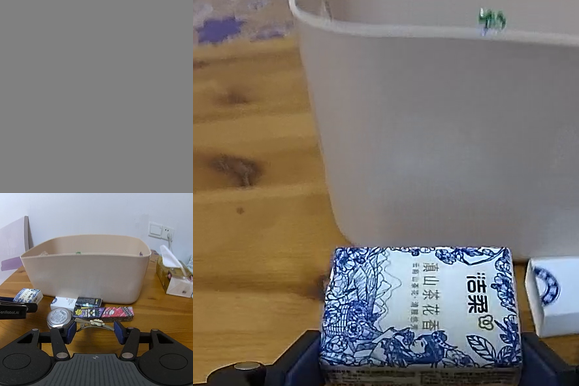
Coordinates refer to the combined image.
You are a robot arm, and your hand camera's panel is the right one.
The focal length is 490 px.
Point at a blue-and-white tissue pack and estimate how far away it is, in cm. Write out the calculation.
Pixel: (421, 311)
Endpoints: (322, 318), (518, 318)
Span in the image = 518 − 322 = 196 px
True span ≈ 5.9 cm
Depth = focal length × true span ÷ span in the image = 490 × 5.9 ÷ 196 = 14.8 cm
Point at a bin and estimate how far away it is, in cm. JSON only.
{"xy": [555, 164], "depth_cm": 17.1}
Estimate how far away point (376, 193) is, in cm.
18.6
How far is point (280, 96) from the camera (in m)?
0.340
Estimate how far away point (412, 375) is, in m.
0.136
